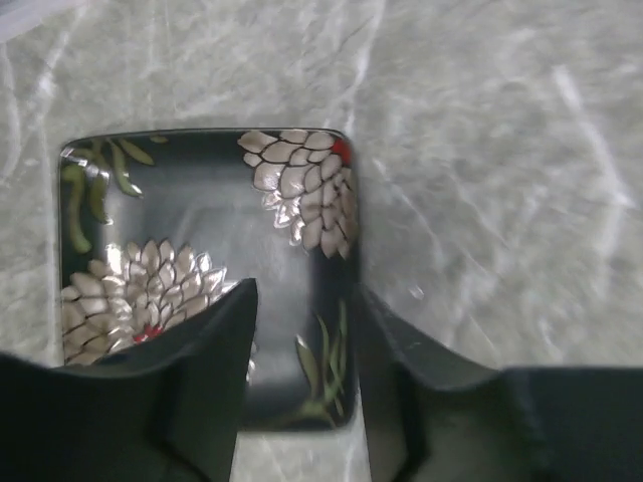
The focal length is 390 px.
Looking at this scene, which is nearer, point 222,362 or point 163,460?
point 163,460

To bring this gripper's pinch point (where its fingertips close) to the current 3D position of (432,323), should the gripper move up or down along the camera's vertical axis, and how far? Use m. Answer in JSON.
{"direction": "down", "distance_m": 0.037}

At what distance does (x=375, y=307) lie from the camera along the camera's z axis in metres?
0.114

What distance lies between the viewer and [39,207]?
0.921ft

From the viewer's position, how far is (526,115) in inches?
10.09

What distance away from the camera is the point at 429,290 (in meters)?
0.265

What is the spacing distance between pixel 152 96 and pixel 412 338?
0.259 m

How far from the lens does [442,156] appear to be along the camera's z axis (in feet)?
0.856

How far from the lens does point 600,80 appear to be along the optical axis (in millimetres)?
252

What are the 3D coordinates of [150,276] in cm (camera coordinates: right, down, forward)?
(-11.6, 2.3, 26.7)

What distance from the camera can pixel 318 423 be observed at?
0.810 feet

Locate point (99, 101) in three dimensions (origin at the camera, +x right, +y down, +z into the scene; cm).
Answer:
(-15.5, -10.0, 27.4)

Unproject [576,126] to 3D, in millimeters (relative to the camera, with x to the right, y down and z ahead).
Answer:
(168, -77, 255)

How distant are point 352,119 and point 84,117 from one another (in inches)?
7.42

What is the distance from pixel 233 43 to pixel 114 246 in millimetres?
160

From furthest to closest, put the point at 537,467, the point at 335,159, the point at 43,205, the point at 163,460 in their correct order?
the point at 43,205, the point at 335,159, the point at 163,460, the point at 537,467

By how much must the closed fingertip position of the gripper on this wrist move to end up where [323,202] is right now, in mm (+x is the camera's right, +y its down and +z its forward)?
(8, -44, 100)

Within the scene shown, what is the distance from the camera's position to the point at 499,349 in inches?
10.39

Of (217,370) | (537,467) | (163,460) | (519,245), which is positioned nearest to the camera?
(537,467)

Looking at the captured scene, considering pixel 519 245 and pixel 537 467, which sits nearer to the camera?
pixel 537 467

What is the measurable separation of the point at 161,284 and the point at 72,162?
95 millimetres

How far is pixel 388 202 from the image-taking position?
26.5 cm

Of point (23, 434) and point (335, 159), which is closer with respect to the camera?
point (23, 434)

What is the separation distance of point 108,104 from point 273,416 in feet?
0.793

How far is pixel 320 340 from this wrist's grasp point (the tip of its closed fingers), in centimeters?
11.4

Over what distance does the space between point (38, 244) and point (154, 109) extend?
12.9 cm

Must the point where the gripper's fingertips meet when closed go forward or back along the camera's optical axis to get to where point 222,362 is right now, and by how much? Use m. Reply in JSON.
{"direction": "back", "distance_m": 0.055}
